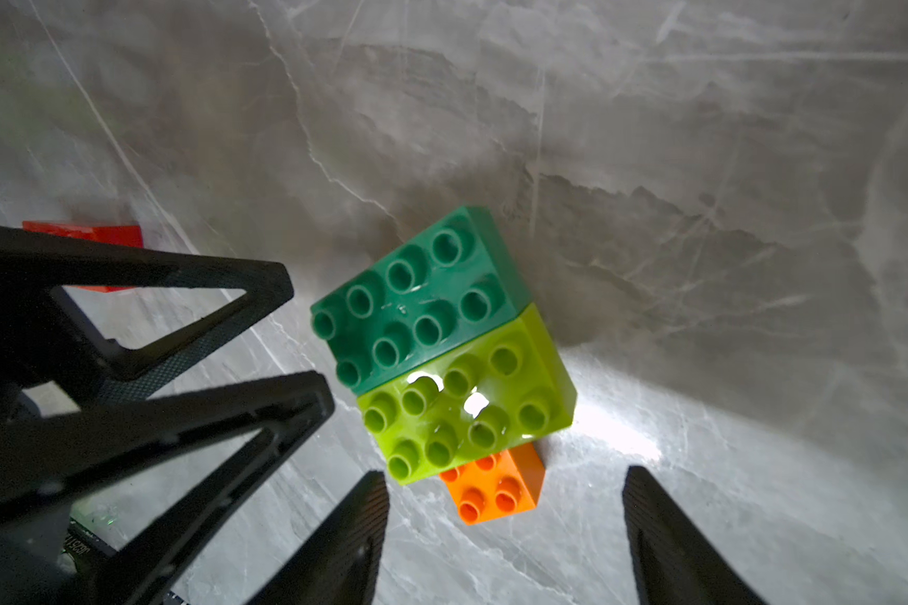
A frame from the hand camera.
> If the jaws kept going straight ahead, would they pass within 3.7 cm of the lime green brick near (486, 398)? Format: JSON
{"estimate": true}
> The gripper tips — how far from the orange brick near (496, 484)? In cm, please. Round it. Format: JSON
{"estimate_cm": 4}
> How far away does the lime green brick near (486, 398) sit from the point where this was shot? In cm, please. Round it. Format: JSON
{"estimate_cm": 10}
